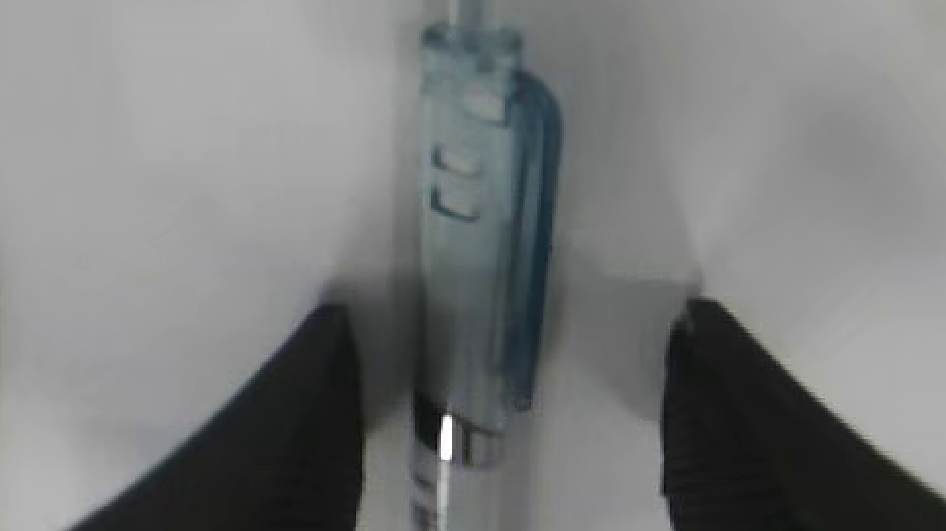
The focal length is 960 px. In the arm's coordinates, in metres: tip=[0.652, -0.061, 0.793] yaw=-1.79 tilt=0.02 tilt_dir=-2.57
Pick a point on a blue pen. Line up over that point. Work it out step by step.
Blue pen: at (469, 345)
Spot straight below the gripper: (505, 330)
Error right in the image ~ -0.004 m
Error up in the image ~ 0.005 m
Image right, in the arm's axes = (cos(yaw), sin(yaw)) = (cos(-1.79), sin(-1.79)) = (-0.217, -0.976)
Image up, in the arm's axes = (-sin(yaw), cos(yaw)) = (0.976, -0.217)
Move = error right * image right + error up * image up = -0.004 * (-0.217, -0.976) + 0.005 * (0.976, -0.217) = (0.006, 0.003) m
Goal = tip + move = (0.652, -0.061) + (0.006, 0.003) = (0.658, -0.058) m
Distance to move = sqrt(0.006**2 + 0.003**2) = 0.007 m
Lined up to begin with (within 0.02 m)? 0.007 < 0.02, so yes
